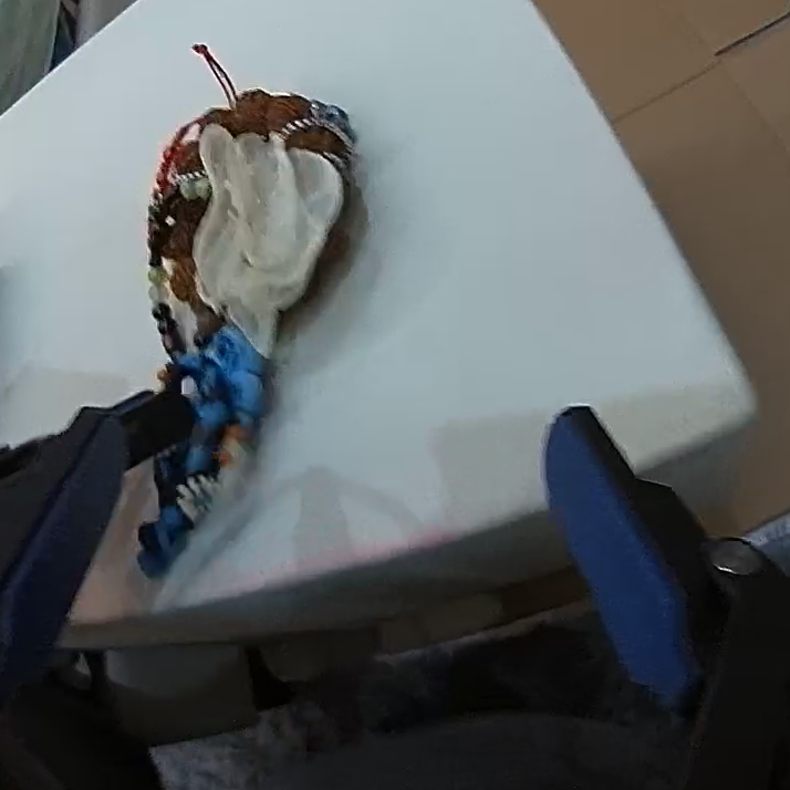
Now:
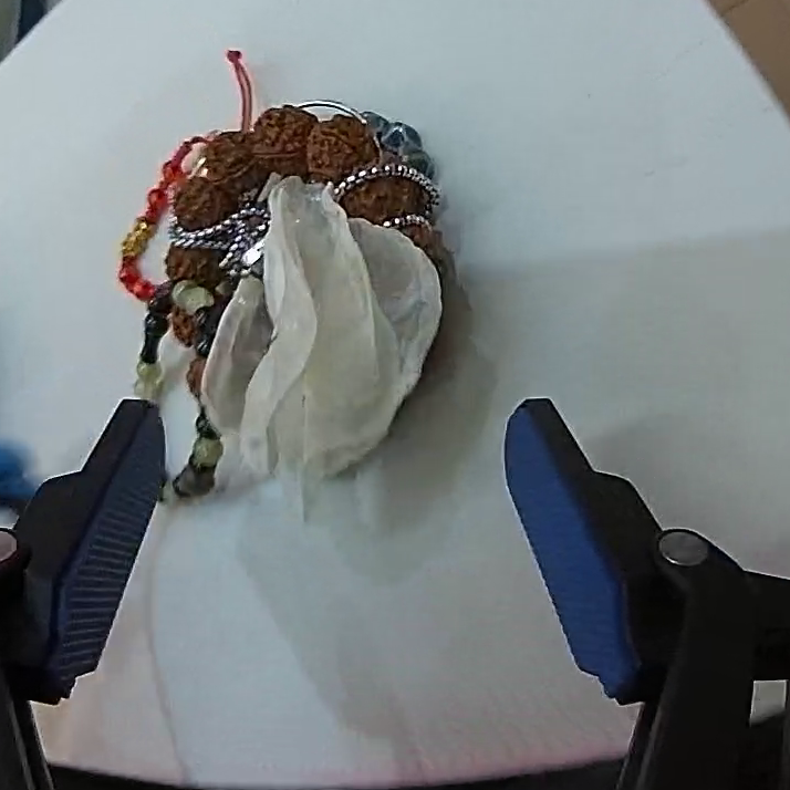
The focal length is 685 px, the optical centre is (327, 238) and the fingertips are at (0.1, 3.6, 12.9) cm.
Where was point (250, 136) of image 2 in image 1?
[231, 111]
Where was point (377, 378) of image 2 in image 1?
[296, 242]
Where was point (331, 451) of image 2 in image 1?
[268, 297]
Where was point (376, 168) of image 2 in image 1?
[308, 121]
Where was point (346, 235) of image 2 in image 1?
[285, 159]
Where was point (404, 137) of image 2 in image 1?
[337, 116]
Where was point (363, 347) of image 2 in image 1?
[287, 224]
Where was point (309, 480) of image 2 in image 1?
[253, 324]
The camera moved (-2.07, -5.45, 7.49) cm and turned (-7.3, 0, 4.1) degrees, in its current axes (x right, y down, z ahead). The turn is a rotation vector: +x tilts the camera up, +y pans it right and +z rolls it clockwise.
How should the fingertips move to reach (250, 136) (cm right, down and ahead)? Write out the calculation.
In image 1: (231, 111)
Lens distortion: small
With the camera's turn undone = (231, 111) rotated by (7.3, 0, -4.1) degrees = (216, 26)
Parallax in y = 26 − 136 = -110 px
Pixels from centre = 26 − 238 = -212 px
Depth = (focal length × move down − pixels from centre × move ahead) / parallax = (685 × (-5.45) − (-212) × 7.49) / (-110) = (-3733.25 − (-1587.88)) / (-110) = -2145.37 / (-110) = 19.5 cm
Right of the camera = (x − centre x) × depth / focal length = (250 − 327) × 19.5 / 685 = -2.2 cm
Down from the camera = (y − centre y) × depth / focal length = (136 − 238) × 19.5 / 685 = -2.9 cm
From the fingertips = (right, down, depth) − fingertips = (-2.2, -2.9, 19.5) − (0.1, 3.6, 12.9) = (-2.3, -6.5, 6.6) cm
Is that point where the fingertips would close? no
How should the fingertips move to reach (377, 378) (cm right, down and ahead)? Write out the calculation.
In image 1: (296, 242)
Lens distortion: small
With the camera's turn undone = (296, 242) rotated by (7.3, 0, -4.1) degrees = (293, 157)
Parallax in y = 157 − 378 = -221 px
Pixels from centre = 157 − 238 = -81 px
Depth = (focal length × move down − pixels from centre × move ahead) / parallax = (685 × (-5.45) − (-81) × 7.49) / (-221) = (-3733.25 − (-606.69)) / (-221) = -3126.56 / (-221) = 14.1 cm
Right of the camera = (x − centre x) × depth / focal length = (377 − 327) × 14.1 / 685 = 1.0 cm
Down from the camera = (y − centre y) × depth / focal length = (378 − 238) × 14.1 / 685 = 2.9 cm
From the fingertips = (right, down, depth) − fingertips = (1.0, 2.9, 14.1) − (0.1, 3.6, 12.9) = (0.9, -0.7, 1.2) cm
Is that point where the fingertips would close? maybe
